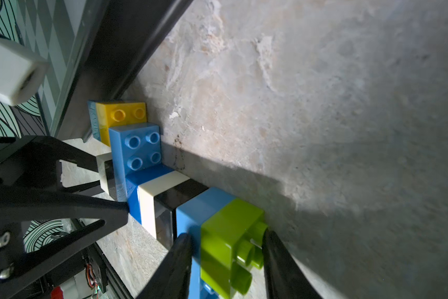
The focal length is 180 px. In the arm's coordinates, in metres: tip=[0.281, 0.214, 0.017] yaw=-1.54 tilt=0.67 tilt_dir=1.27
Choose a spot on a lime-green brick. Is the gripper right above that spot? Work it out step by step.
Lime-green brick: at (221, 246)
Spot straight below the gripper: (225, 240)
Gap right in the picture ≈ 0.004 m
Gap up in the picture ≈ 0.006 m, ignoring height (the point only appears below the landing spot because of the viewpoint)
Picture right, in the arm's axes = (cos(yaw), sin(yaw)) = (cos(-1.54), sin(-1.54)) = (0.031, -1.000)
Picture up, in the arm's axes = (-sin(yaw), cos(yaw)) = (1.000, 0.031)
Move = gap right × picture right + gap up × picture up = 0.004 × (0.031, -1.000) + 0.006 × (1.000, 0.031) = (0.006, -0.004) m
Target = tip + move = (0.281, 0.214) + (0.006, -0.004) = (0.287, 0.210) m
Length of the move = √(0.006² + (-0.004)²) = 0.007 m
Lined up (within 0.02 m)? 0.007 < 0.02, so yes
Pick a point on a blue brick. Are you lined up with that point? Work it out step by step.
Blue brick: at (92, 119)
Spot straight below the gripper: (225, 240)
Gap right in the picture ≈ -0.144 m
Gap up in the picture ≈ 0.048 m
Picture right, in the arm's axes = (cos(yaw), sin(yaw)) = (cos(-1.54), sin(-1.54)) = (0.031, -1.000)
Picture up, in the arm's axes = (-sin(yaw), cos(yaw)) = (1.000, 0.031)
Move = gap right × picture right + gap up × picture up = -0.144 × (0.031, -1.000) + 0.048 × (1.000, 0.031) = (0.044, 0.145) m
Target = tip + move = (0.281, 0.214) + (0.044, 0.145) = (0.325, 0.359) m
Length of the move = √(0.044² + 0.145²) = 0.152 m
Lined up (within 0.02 m)? 0.152 ≥ 0.02, so no
